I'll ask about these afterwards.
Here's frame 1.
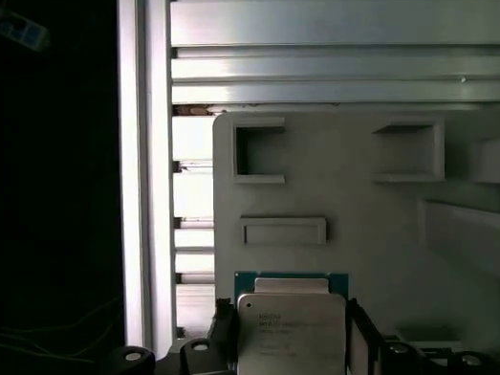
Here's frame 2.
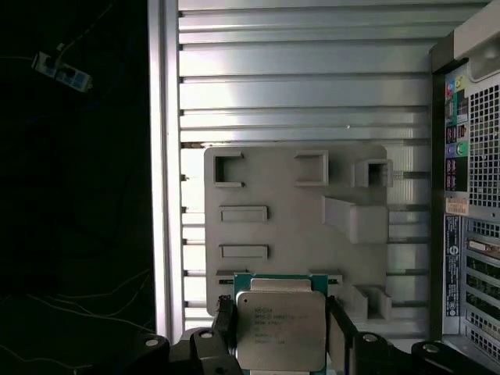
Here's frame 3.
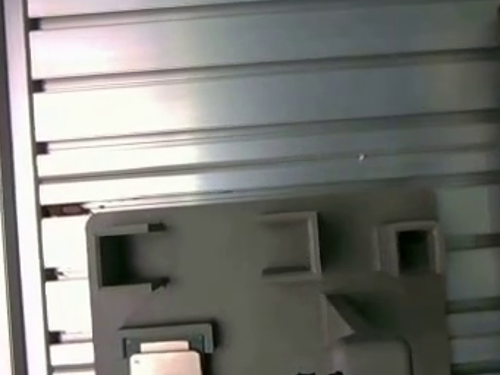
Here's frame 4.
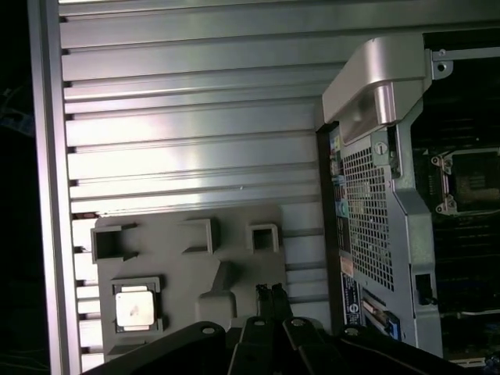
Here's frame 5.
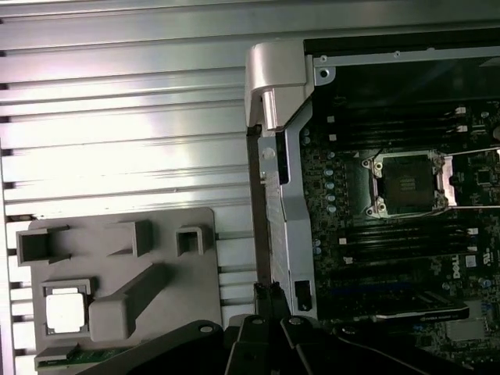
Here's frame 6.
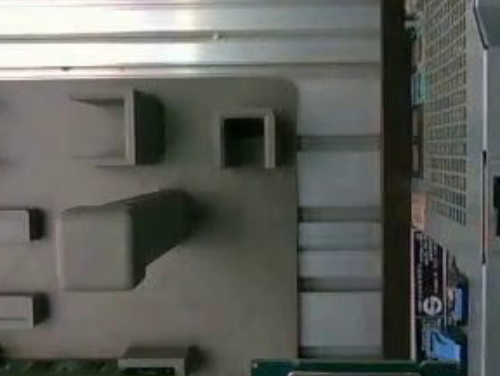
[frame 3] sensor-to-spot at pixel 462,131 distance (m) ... 0.359
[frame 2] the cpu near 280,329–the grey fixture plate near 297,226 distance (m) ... 0.232
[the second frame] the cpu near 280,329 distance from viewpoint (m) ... 0.143
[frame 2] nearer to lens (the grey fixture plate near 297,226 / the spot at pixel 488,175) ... spot at pixel 488,175
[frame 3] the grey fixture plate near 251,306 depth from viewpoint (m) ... 0.354
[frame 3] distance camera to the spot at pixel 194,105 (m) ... 0.368
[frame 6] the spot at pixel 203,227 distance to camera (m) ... 0.383
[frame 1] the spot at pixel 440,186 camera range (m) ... 0.254
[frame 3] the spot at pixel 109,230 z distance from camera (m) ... 0.322
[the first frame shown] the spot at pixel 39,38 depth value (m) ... 1.074
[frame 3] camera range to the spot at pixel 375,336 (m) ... 0.226
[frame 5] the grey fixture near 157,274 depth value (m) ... 0.333
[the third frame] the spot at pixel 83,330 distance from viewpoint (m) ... 0.365
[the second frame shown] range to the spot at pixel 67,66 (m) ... 1.178
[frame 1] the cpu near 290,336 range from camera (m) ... 0.146
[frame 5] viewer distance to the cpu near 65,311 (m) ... 0.343
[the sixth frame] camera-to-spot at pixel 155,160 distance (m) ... 0.380
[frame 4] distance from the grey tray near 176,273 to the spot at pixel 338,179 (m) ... 0.211
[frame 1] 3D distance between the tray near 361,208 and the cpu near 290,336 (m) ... 0.133
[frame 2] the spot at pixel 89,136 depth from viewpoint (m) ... 1.192
